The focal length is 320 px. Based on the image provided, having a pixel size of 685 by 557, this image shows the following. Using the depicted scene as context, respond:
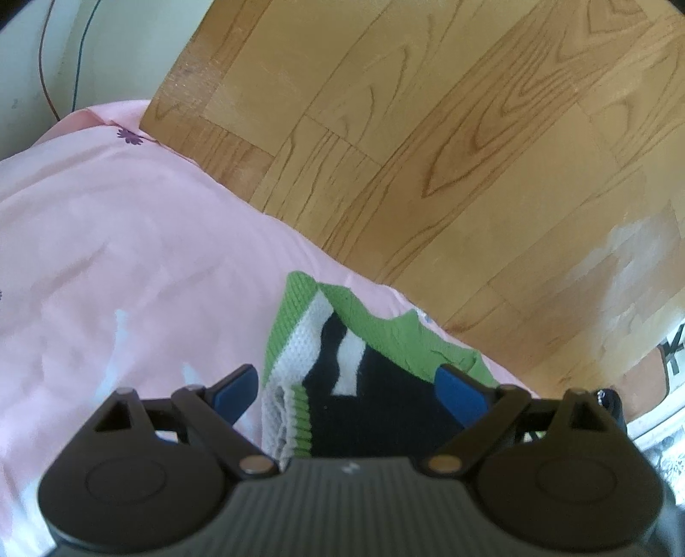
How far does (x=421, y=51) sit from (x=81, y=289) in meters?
0.304

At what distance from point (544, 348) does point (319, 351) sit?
14.38 inches

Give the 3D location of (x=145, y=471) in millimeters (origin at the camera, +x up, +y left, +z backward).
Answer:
(-38, 43, -50)

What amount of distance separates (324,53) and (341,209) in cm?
15.5

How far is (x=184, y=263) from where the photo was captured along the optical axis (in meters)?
0.200

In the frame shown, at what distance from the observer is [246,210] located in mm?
284

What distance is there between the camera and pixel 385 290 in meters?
0.354

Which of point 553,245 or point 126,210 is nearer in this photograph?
point 126,210

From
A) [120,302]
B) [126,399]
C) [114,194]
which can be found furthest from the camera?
[114,194]

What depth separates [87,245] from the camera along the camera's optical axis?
151 mm

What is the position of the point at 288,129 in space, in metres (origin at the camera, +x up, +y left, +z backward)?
(0.150, 0.056, -0.266)

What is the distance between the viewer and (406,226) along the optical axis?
32.0 centimetres

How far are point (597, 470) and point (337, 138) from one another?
29.6 cm

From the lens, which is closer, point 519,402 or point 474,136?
point 519,402

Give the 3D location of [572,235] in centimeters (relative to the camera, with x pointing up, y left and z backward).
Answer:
(6.4, -24.9, -29.1)

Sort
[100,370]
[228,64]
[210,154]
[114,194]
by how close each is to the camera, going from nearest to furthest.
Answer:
1. [100,370]
2. [114,194]
3. [228,64]
4. [210,154]

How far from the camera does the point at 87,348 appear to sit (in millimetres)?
123

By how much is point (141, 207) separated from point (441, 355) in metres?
0.308

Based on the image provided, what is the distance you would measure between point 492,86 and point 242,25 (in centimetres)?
23.1

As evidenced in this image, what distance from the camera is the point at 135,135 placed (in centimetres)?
23.6

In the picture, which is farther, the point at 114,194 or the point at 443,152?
the point at 443,152

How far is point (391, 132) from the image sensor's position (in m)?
0.263

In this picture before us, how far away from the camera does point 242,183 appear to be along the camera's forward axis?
28.9 centimetres
